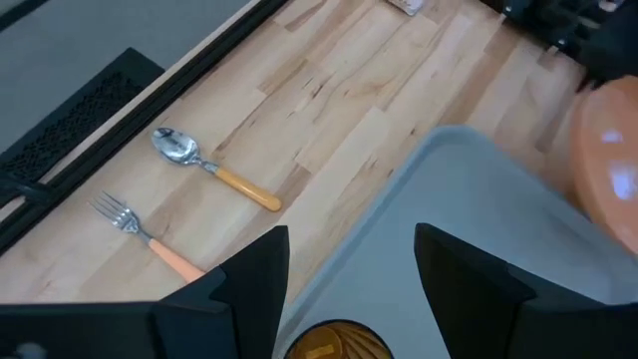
Q: Once the picture is rotated 180 degrees, which would have the smaller top-origin y pixel value, the fork at 145,234 or the spoon at 215,171?
A: the fork
Q: Suppose a check flags an error unless the spoon at 215,171 sits right of the gripper from the camera's view. Would the check pass?
A: no
